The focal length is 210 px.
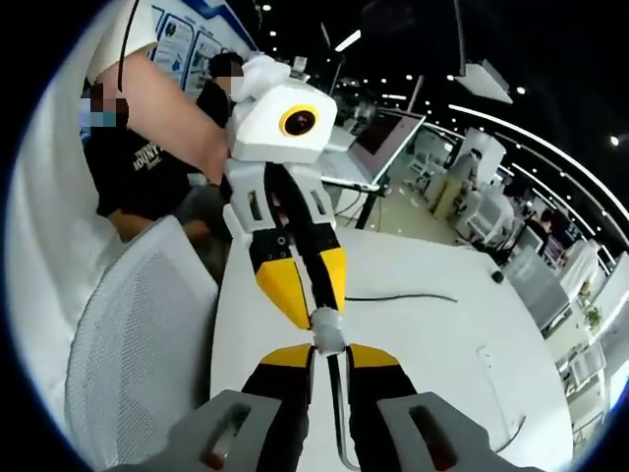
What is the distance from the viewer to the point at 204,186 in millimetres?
922

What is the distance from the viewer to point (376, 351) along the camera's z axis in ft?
0.304

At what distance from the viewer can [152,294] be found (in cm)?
19.5

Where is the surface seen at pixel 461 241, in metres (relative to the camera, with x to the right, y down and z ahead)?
(2.104, -0.033, 2.652)

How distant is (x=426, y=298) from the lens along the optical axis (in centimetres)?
47.5

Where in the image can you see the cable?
[337,405]

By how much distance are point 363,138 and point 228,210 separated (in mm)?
689

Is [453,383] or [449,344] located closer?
[453,383]

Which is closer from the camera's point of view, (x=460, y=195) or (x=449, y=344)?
(x=449, y=344)

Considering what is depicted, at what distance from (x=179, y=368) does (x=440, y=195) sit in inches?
145.79

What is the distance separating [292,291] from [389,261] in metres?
0.474

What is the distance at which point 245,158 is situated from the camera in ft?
0.460

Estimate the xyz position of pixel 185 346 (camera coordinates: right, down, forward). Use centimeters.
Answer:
(-20.1, 15.1, 22.8)

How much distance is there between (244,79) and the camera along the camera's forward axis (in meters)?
0.110

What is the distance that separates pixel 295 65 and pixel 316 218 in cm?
409.7

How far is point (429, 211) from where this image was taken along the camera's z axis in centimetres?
328.5

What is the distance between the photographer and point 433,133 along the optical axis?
414.0 cm
